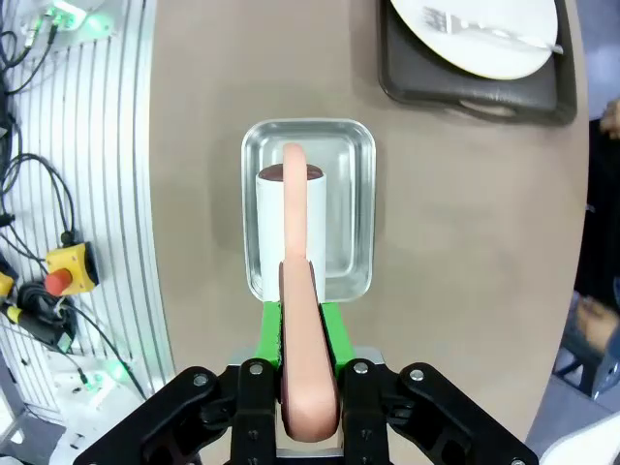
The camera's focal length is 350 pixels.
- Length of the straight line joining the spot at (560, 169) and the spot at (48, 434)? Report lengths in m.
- ~1.221 metres
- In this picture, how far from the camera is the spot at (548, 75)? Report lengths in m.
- The spot at (548, 75) sits about 0.366 metres away.
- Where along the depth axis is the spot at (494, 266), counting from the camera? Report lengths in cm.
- Somewhere near 42.1 centimetres.
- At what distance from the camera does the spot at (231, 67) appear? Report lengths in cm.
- 35.5 centimetres from the camera.
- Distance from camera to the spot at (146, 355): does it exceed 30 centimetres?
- yes
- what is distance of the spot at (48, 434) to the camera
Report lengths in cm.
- Somewhere near 62.6 centimetres.
